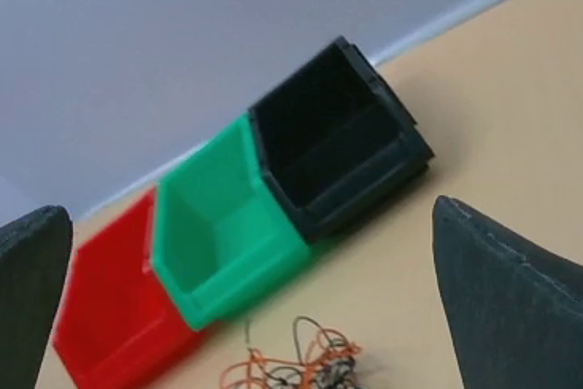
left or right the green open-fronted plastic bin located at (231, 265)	Left.
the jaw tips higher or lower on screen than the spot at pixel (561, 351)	Higher.
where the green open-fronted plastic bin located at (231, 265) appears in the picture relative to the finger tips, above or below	Below.
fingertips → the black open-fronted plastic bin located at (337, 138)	44.3 cm.
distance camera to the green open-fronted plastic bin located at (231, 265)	49.2 cm.
